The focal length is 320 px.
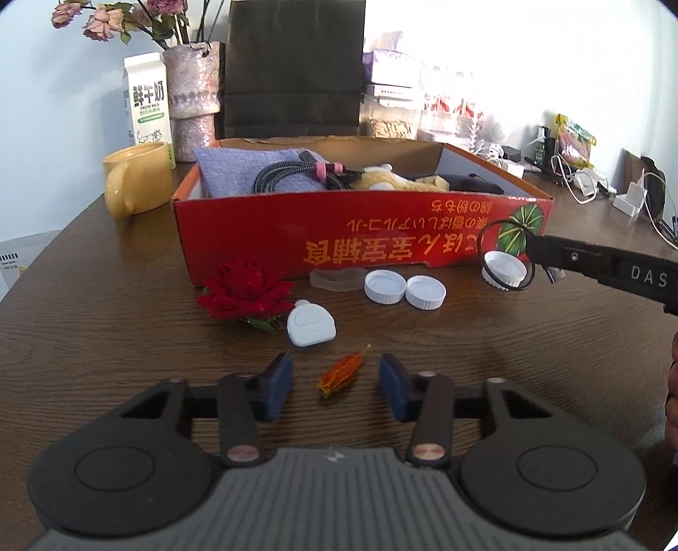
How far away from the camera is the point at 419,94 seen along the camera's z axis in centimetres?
49.8

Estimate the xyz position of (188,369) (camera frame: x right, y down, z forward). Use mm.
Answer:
(-85, 50, 164)

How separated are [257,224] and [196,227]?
4.1cm

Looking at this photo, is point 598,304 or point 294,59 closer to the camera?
point 598,304

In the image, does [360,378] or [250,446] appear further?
[360,378]

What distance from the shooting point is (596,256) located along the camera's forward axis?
5.70 inches

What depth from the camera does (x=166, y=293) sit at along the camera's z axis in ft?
0.72

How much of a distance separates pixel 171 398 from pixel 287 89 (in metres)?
0.57

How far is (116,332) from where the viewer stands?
181mm

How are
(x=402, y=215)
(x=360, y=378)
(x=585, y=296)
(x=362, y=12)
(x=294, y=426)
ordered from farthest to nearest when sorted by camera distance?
(x=362, y=12), (x=585, y=296), (x=402, y=215), (x=360, y=378), (x=294, y=426)

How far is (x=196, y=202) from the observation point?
181 mm

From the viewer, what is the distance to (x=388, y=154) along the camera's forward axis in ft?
1.36

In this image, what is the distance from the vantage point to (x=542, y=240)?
0.571 ft

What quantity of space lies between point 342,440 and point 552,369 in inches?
5.82

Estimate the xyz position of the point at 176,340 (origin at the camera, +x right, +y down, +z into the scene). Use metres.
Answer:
(-0.102, 0.036, 0.181)

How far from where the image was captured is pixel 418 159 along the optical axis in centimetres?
42.8

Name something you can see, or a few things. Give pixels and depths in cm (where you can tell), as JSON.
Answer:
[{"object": "wooden table", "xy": [126, 338], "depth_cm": 17.7}, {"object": "plush toy", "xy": [381, 178], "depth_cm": 26.6}, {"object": "yellow mug", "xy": [136, 182], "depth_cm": 31.3}, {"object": "small dried orange flower bud", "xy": [339, 375], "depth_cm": 15.7}, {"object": "purple cloth", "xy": [238, 169], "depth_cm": 27.3}, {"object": "clear ring", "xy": [336, 279]}]

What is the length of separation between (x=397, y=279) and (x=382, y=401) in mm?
99
